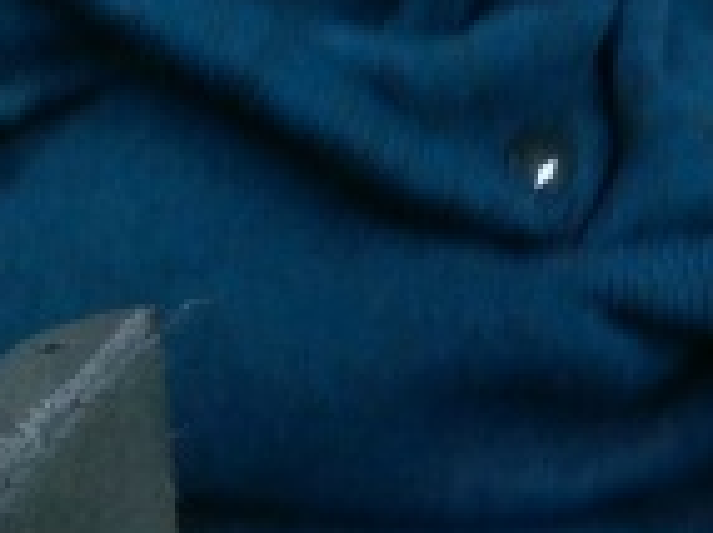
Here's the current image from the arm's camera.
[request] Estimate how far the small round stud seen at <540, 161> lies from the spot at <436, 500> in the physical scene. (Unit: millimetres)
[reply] Roughly 59 mm.
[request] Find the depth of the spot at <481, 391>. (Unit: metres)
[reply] That's 0.167 m.
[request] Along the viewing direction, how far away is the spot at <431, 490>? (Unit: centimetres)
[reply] 16.8 cm.
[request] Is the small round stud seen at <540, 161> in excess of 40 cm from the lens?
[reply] No
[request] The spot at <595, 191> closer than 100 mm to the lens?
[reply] No
